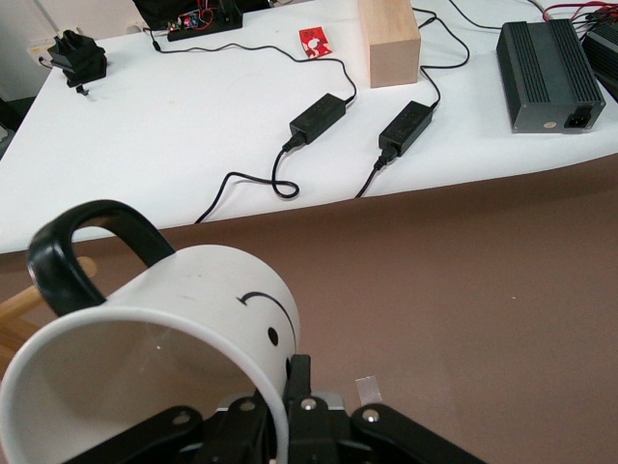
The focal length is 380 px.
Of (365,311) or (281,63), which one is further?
(281,63)

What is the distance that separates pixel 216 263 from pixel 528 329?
0.430m

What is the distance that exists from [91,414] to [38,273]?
0.071m

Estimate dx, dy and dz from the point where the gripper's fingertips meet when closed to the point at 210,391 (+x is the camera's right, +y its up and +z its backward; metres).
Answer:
(-0.044, -0.021, -0.035)

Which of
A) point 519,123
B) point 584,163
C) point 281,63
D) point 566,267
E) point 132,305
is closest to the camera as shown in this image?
point 132,305

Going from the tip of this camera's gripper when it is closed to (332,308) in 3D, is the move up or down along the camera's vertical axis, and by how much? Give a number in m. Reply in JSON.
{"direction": "down", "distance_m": 0.033}

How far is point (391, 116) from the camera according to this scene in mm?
694

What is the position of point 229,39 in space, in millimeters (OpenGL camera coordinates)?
(-208, 494, -933)

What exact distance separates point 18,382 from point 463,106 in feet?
2.400

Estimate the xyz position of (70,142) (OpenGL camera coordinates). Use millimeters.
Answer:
(-510, 197, -782)

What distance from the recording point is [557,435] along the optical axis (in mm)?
383

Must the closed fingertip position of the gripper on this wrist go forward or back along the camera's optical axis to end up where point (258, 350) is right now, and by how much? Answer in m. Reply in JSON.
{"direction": "back", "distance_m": 0.044}

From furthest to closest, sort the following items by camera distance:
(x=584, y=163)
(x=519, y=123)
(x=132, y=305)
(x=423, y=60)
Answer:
(x=423, y=60), (x=519, y=123), (x=584, y=163), (x=132, y=305)

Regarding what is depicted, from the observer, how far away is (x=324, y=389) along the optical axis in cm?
43.8

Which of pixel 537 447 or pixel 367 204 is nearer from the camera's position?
pixel 537 447

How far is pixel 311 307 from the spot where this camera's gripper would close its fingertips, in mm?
336

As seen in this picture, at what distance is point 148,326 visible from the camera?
0.639 ft

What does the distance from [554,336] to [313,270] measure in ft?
1.008

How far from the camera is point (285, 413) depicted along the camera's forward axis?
120 millimetres

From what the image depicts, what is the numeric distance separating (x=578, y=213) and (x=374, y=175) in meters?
0.299

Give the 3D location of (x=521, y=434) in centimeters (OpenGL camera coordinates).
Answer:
(21.9, -20.7, -38.7)

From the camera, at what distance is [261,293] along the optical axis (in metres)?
0.151

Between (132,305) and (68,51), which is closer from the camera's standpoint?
(132,305)

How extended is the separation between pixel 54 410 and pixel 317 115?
0.625 metres

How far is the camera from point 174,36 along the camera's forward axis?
967 millimetres

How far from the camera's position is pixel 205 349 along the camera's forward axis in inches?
7.76

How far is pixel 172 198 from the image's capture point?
65.0 cm
